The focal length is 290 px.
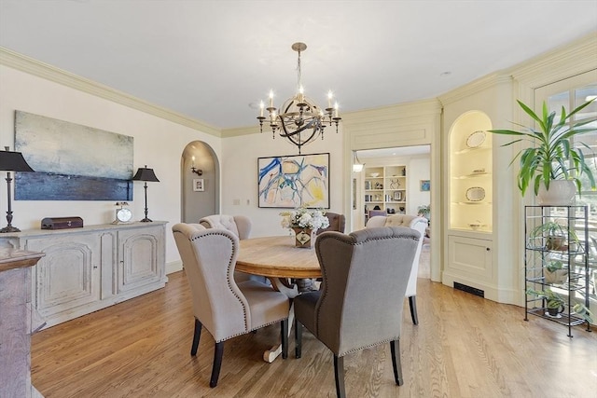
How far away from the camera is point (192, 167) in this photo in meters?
5.74

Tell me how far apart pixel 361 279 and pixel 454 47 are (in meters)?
2.34

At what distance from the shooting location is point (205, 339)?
2363mm

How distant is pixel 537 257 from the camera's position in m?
2.96

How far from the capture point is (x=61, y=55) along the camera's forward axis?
269 cm

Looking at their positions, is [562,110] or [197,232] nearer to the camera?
[197,232]

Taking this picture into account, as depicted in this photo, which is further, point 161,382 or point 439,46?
point 439,46

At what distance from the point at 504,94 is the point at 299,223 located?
273 cm

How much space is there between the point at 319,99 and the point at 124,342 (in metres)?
3.37

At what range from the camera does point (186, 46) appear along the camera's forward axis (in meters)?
2.52

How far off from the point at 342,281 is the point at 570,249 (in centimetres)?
248

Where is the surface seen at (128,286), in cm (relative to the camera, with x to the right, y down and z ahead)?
(-194, 100, 327)

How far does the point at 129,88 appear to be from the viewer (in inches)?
136

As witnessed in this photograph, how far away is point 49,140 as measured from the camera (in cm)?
292

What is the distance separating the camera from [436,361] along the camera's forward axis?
2.04 metres

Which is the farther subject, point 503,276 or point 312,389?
point 503,276

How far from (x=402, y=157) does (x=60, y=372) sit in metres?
8.07

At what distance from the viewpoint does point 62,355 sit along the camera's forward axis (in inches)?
83.4

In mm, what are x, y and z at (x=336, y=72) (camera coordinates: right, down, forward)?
(400, -1342, 3035)

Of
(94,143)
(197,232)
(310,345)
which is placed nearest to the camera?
(197,232)

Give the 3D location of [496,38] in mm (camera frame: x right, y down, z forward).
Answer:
(1692, -1369, 2449)

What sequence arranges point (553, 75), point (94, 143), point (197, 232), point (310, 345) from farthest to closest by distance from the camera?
point (94, 143) > point (553, 75) > point (310, 345) > point (197, 232)

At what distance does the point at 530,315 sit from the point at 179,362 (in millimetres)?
3198
